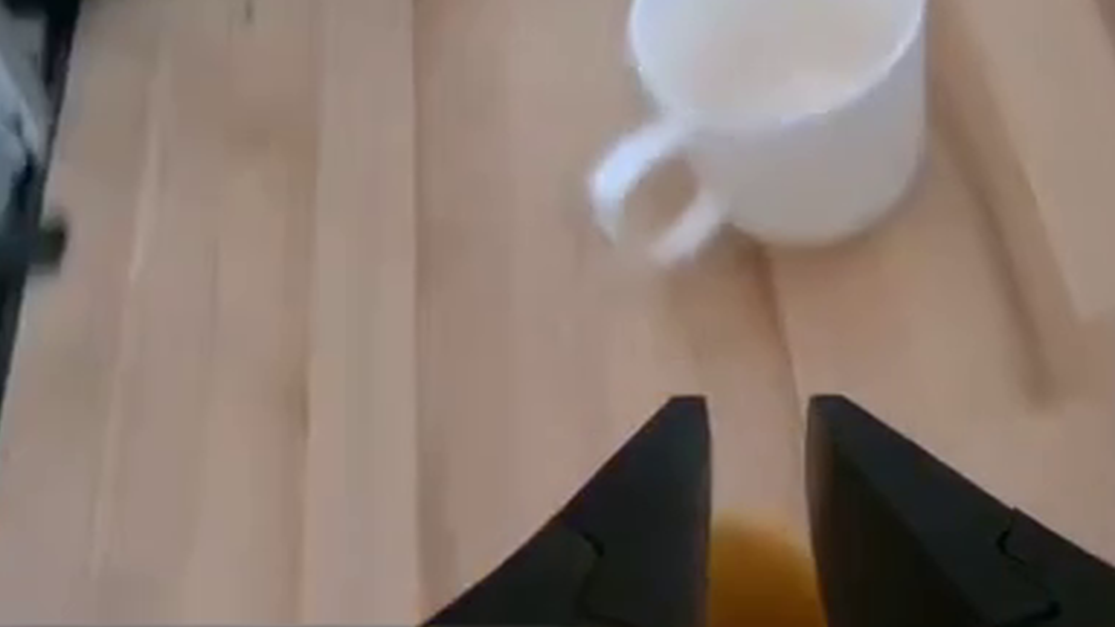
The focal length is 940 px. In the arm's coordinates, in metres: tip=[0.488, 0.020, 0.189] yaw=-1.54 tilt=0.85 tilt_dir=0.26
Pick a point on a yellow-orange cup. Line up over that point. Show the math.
Yellow-orange cup: at (762, 625)
Spot straight below the gripper: (881, 621)
Offset right in the image ≈ -0.036 m
Offset up in the image ≈ 0.000 m
Image right, in the arm's axes = (cos(yaw), sin(yaw)) = (cos(-1.54), sin(-1.54)) = (0.031, -1.000)
Image up, in the arm's axes = (-sin(yaw), cos(yaw)) = (1.000, 0.031)
Move = offset right · image right + offset up · image up = -0.036 · (0.031, -1.000) + 0.000 · (1.000, 0.031) = (-0.001, 0.036) m
Goal = tip + move = (0.488, 0.020) + (-0.001, 0.036) = (0.487, 0.056) m
Distance to move = √((-0.001)² + 0.036²) = 0.036 m
Lined up to begin with (within 0.02 m)? 0.036 ≥ 0.02, so no
